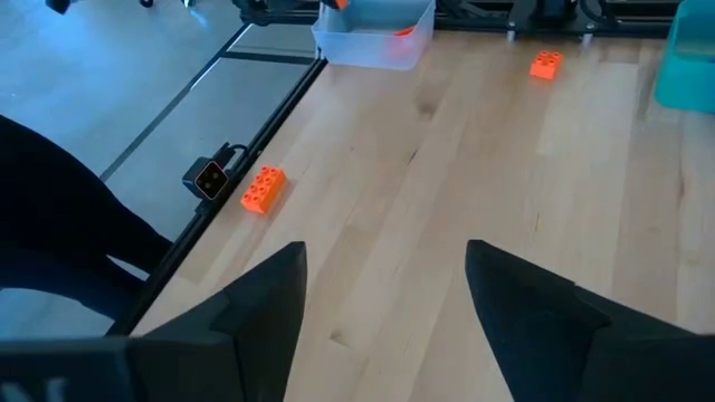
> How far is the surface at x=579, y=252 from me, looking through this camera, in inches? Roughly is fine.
That's 14 inches.
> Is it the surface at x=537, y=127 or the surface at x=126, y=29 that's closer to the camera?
That's the surface at x=537, y=127.
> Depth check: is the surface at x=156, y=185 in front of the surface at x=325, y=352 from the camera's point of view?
Nope
